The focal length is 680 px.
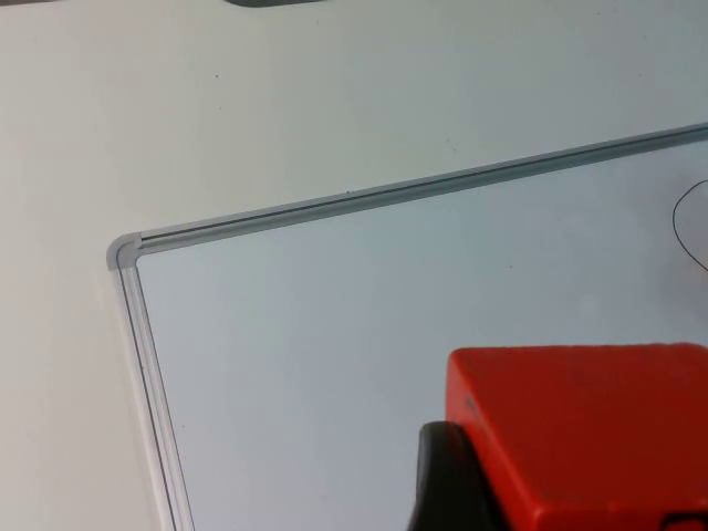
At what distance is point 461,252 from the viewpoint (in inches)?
20.11

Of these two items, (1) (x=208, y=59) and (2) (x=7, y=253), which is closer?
(2) (x=7, y=253)

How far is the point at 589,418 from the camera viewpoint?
0.106 metres

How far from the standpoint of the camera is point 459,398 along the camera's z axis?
0.416 ft

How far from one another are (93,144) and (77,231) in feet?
0.242

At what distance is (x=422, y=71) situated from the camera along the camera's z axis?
593mm

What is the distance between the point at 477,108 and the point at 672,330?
0.238 m

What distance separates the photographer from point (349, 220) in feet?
1.661

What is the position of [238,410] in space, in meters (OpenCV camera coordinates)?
(-0.075, 0.084, 0.429)

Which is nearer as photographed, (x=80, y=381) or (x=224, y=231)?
(x=80, y=381)

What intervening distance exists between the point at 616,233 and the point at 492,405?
0.471m

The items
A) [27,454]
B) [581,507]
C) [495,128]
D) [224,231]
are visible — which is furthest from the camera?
[495,128]

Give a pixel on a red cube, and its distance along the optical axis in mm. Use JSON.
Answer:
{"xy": [586, 433], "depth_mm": 102}

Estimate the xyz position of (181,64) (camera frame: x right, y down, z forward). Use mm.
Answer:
(-141, -171, 548)

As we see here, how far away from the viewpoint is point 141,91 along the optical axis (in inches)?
20.81

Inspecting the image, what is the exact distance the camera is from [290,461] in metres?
0.421

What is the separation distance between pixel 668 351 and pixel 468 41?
541 mm

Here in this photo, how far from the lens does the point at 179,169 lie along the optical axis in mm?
503
